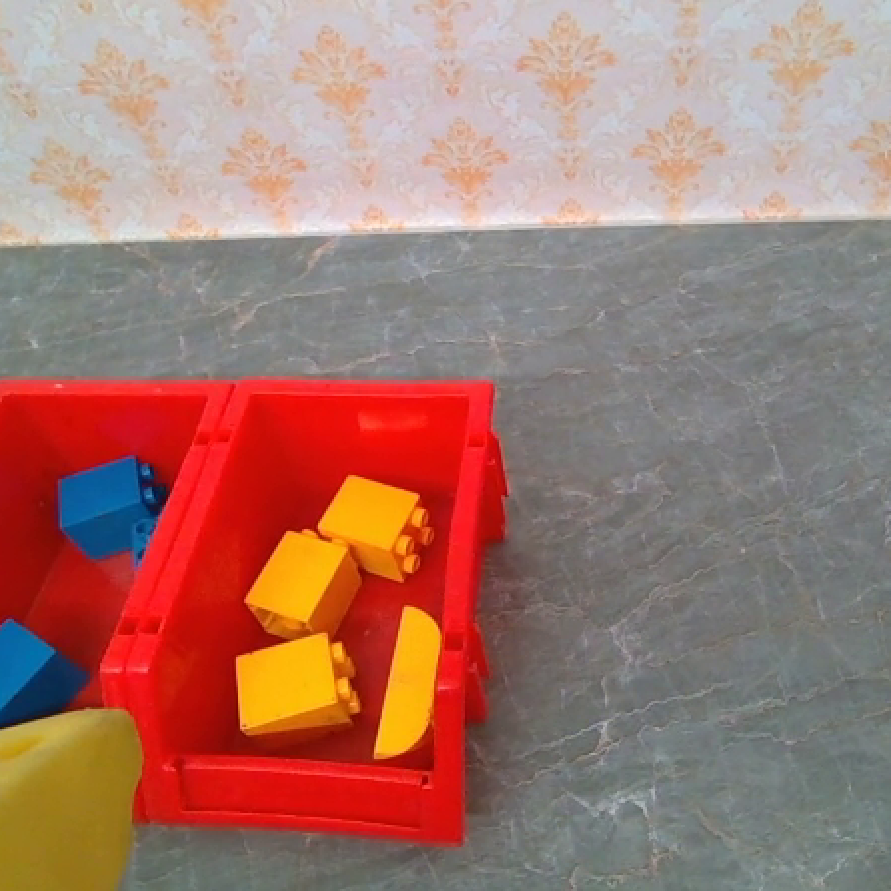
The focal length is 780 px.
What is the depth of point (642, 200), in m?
0.55
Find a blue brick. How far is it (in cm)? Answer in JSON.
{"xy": [16, 678], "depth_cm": 32.4}
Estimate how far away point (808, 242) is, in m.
0.51
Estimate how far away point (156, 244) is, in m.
0.56
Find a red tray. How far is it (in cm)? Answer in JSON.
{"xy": [252, 458], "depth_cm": 35.0}
